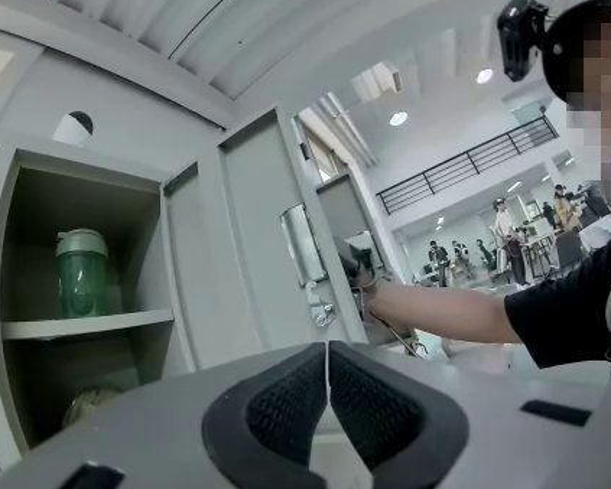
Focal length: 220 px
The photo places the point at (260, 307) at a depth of 25.4 cm.
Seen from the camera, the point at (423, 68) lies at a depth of 355.6 cm.
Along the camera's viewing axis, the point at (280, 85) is 111.8 cm out.
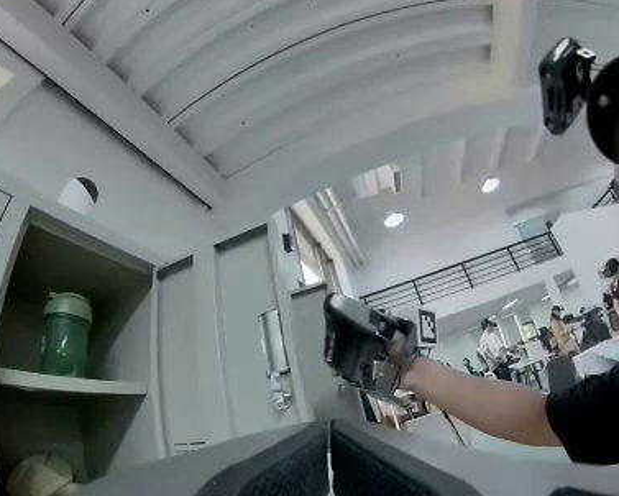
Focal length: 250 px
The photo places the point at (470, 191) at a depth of 598.2 cm.
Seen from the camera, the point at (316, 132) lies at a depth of 146.9 cm.
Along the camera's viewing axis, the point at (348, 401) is 49.5 cm out.
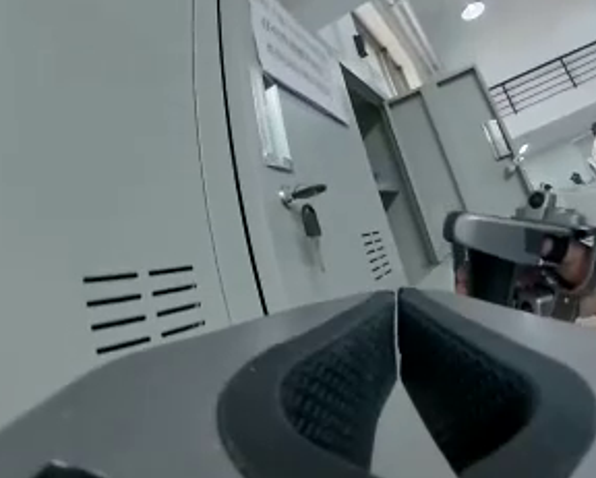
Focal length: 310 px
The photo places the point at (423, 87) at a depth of 66.2 cm.
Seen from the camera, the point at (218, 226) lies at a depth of 22.7 cm.
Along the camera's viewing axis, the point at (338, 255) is 32.5 cm out.
